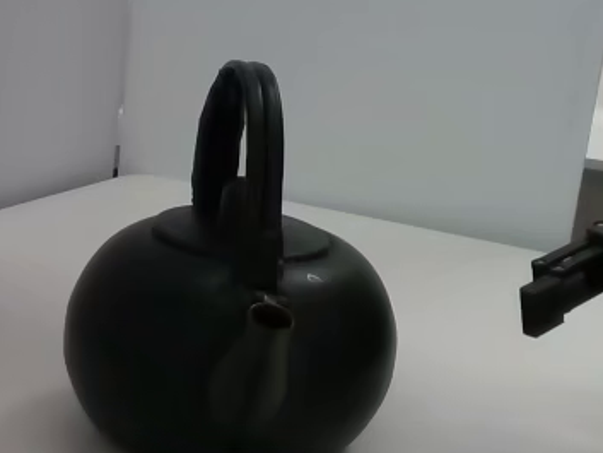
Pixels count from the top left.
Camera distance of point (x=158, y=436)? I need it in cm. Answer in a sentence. Point (x=158, y=436) has a depth from the camera of 38.1 centimetres.
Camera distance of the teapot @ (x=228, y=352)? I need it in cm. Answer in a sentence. The teapot @ (x=228, y=352) has a depth from the camera of 36.1 centimetres.
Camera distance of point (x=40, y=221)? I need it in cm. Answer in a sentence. Point (x=40, y=221) has a depth from the camera of 74.1 centimetres.
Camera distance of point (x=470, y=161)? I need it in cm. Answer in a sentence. Point (x=470, y=161) has a depth from the camera of 83.5 centimetres.
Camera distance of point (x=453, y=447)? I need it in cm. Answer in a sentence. Point (x=453, y=447) has a depth from the camera of 45.5 centimetres.
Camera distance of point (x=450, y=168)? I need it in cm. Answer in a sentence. Point (x=450, y=168) has a depth from the camera of 84.1 centimetres.
